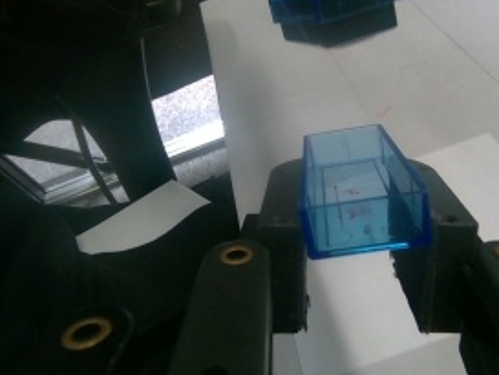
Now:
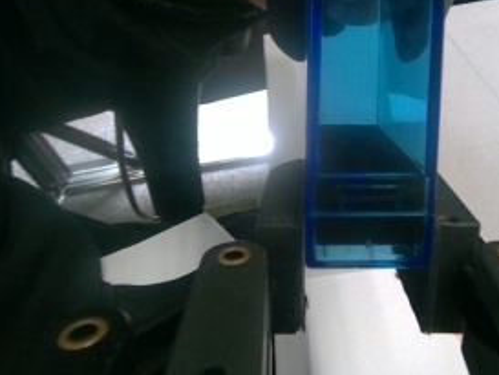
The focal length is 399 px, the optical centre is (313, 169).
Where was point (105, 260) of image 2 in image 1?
[80, 237]
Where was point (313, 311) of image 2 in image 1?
hidden
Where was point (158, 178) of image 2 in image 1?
[124, 162]
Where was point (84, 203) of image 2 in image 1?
hidden
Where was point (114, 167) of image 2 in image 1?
[87, 176]
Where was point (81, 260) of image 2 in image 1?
[55, 239]
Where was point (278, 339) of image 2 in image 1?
hidden
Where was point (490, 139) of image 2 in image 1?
[424, 55]
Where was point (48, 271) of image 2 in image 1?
[23, 250]
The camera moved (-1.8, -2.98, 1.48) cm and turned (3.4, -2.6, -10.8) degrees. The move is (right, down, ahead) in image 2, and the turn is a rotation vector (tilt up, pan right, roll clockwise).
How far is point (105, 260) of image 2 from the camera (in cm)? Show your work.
Match in image 1: (80, 237)
Lens distortion: small
With the camera's turn undone = (80, 237) rotated by (-3.4, 2.6, 10.8) degrees = (91, 217)
Shift in y = 217 − 260 = -43 px
Pixels from centre = 217 − 169 = 48 px
Depth = (focal length × move down − pixels from centre × move ahead) / shift = (399 × (-2.98) − 48 × 1.48) / (-43) = (-1189.02 − 71.04) / (-43) = -1260.06 / (-43) = 29.3 cm
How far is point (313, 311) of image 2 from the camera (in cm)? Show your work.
Match in image 1: hidden, so can't triangulate
Estimated depth ≈ 22.1 cm
